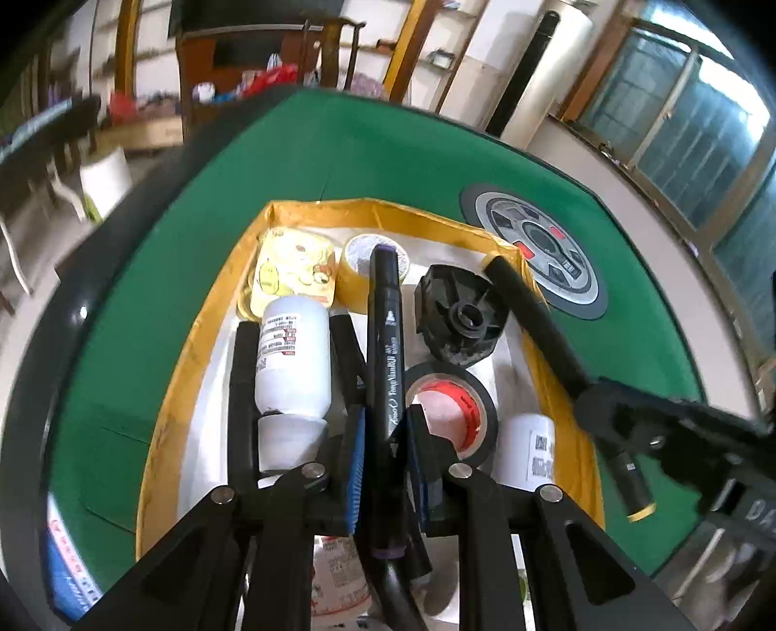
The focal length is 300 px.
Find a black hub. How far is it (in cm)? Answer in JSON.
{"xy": [459, 321], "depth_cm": 15.6}
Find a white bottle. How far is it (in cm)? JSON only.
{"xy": [291, 359], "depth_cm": 11.1}
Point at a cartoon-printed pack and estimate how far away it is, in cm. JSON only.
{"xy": [296, 267], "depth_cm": 15.0}
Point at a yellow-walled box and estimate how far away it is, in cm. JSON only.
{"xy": [170, 389], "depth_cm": 9.5}
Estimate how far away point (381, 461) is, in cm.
10.3
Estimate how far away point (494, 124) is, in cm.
144.9
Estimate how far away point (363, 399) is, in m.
0.127
